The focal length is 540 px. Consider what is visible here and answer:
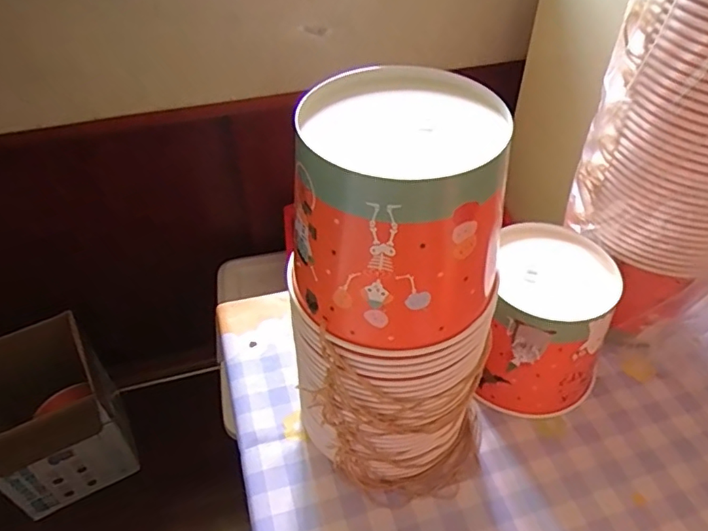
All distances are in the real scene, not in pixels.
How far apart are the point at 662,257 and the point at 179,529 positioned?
1.340 meters

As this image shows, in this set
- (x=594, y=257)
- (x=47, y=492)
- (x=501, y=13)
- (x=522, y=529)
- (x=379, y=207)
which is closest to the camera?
(x=379, y=207)

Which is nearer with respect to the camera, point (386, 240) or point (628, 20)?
point (386, 240)

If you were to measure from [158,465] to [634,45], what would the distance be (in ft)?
4.584

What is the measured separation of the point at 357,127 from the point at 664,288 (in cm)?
35.9

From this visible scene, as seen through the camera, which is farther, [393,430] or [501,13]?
[501,13]

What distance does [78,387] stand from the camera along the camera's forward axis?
1.211m

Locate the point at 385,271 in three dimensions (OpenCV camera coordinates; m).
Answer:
(0.019, 0.004, 0.329)

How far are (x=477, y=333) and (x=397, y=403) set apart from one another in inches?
3.20

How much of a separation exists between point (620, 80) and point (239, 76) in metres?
0.948

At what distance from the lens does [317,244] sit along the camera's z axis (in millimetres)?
343

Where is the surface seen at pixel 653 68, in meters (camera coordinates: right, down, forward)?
(0.241, -0.158, 0.434)

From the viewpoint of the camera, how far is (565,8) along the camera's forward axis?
3.275 feet

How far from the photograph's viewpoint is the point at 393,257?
0.321 metres

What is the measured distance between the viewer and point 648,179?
18.33 inches

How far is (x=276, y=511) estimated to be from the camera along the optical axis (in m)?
0.487

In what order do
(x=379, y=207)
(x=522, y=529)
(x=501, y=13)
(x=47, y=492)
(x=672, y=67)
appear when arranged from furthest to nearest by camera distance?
(x=47, y=492) → (x=501, y=13) → (x=522, y=529) → (x=672, y=67) → (x=379, y=207)

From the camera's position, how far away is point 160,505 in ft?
4.587

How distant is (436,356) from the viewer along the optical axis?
1.260 feet

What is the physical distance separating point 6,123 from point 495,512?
3.467 ft

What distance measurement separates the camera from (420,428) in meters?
0.450

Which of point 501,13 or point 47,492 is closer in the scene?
point 501,13

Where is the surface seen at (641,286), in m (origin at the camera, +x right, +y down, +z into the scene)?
(0.287, 0.021, 0.538)
